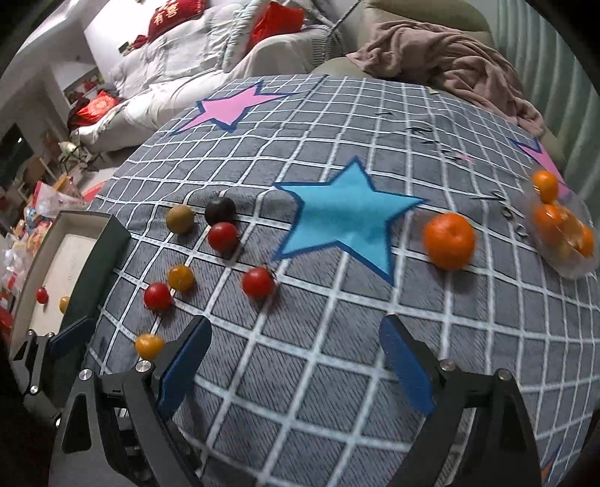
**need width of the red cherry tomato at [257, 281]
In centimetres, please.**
2.1 cm

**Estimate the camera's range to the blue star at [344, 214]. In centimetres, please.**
17.0 cm

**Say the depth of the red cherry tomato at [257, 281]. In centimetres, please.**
14.0 cm

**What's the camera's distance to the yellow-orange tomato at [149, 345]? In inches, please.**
4.9 in

